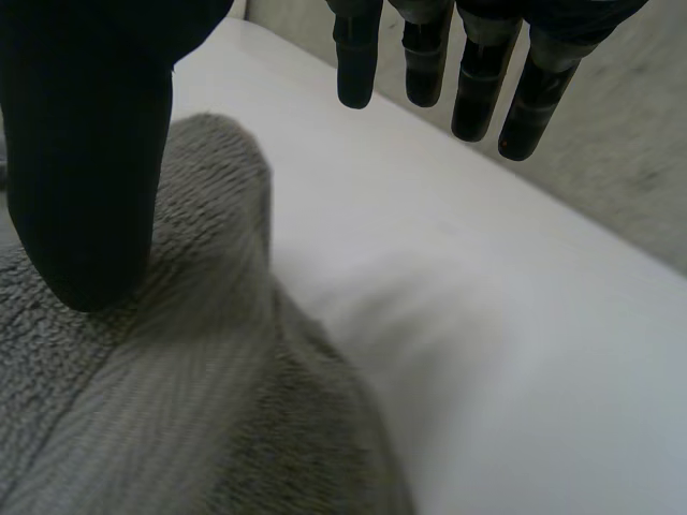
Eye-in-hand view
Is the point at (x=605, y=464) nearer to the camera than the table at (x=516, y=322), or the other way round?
The point at (x=605, y=464).
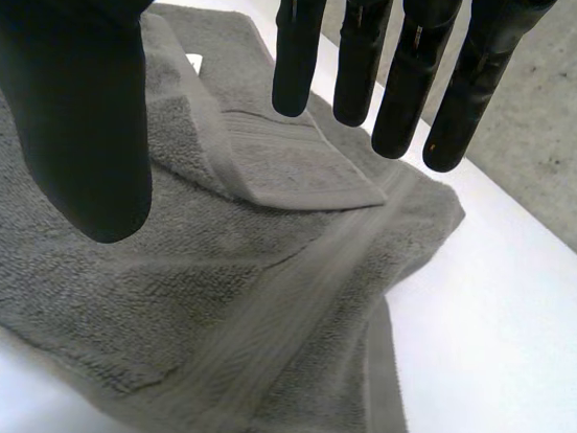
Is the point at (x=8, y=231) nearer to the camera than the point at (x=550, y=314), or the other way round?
The point at (x=8, y=231).
